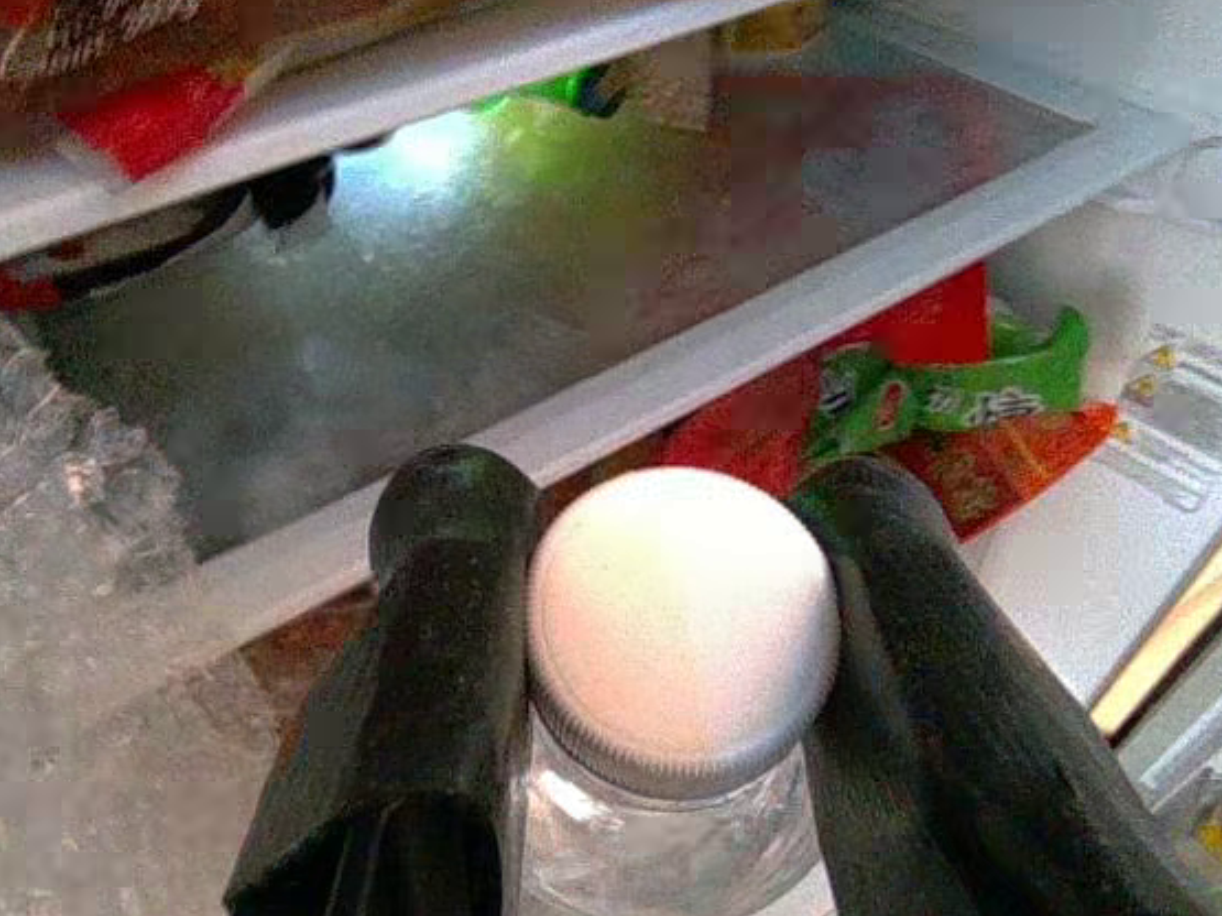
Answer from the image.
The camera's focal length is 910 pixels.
Input: How wide does the white lid at <685, 624> measure in cm? Return JSON.
Output: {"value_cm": 2.6}
Input: For this image, determine the depth of the white lid at <685, 624>. [cm] Return JSON.
Output: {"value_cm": 7.5}
